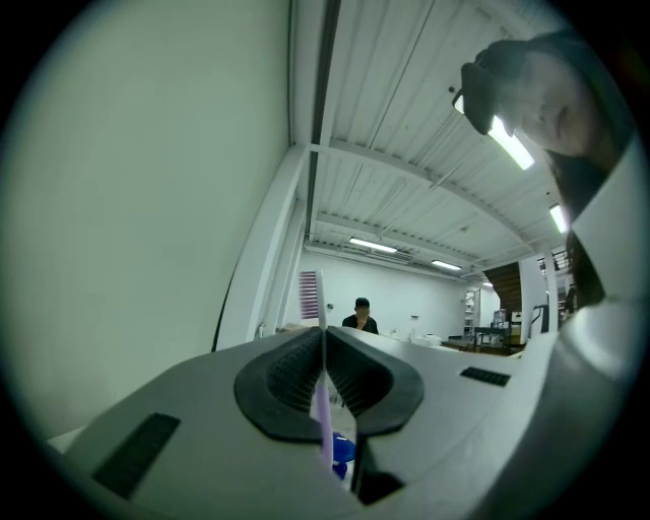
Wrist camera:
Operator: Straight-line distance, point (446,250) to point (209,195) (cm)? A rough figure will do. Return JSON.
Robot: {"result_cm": 468}
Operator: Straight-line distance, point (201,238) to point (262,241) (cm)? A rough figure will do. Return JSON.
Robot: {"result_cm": 51}
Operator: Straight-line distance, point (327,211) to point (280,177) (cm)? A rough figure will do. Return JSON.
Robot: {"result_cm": 187}
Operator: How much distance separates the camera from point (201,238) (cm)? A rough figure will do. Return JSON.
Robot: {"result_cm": 57}
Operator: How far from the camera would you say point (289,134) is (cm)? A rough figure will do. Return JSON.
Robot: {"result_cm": 120}
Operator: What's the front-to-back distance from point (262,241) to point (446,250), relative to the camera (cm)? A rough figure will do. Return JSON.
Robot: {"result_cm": 232}
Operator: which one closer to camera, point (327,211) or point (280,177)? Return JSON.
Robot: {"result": "point (280,177)"}
